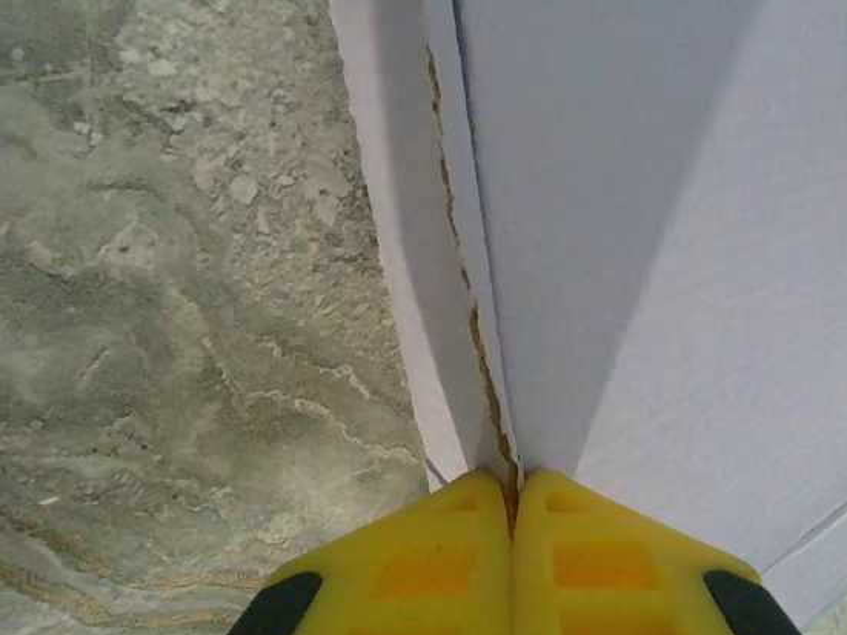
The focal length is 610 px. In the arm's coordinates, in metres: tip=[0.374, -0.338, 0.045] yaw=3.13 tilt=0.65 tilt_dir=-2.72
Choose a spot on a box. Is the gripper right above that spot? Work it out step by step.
Box: at (692, 222)
Where the gripper would land: (440, 457)
Error right in the picture ≈ 0.040 m
Error up in the picture ≈ 0.042 m
Picture right, in the arm's axes = (cos(yaw), sin(yaw)) = (cos(3.13), sin(3.13)) = (-1.000, 0.012)
Picture up, in the arm's axes = (-sin(yaw), cos(yaw)) = (-0.012, -1.000)
Move = error right × picture right + error up × picture up = 0.040 × (-1.000, 0.012) + 0.042 × (-0.012, -1.000) = (-0.041, -0.042) m
Target = tip + move = (0.374, -0.338) + (-0.041, -0.042) = (0.333, -0.380) m
Length of the move = √((-0.041)² + (-0.042)²) = 0.059 m
Lined up (within 0.02 m)? 0.059 ≥ 0.02, so no
